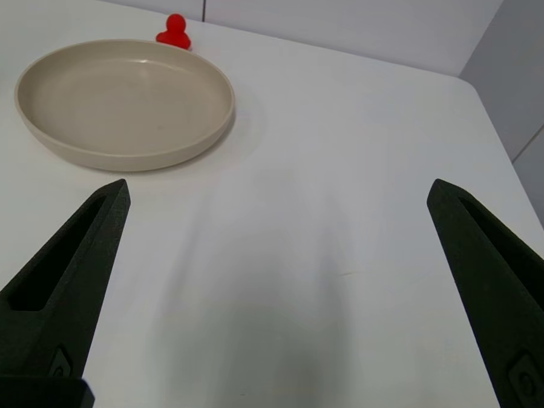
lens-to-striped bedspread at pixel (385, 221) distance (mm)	Striped bedspread not visible
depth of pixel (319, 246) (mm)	327
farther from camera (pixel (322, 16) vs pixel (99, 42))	pixel (322, 16)
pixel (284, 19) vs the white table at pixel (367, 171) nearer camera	white table at pixel (367, 171)
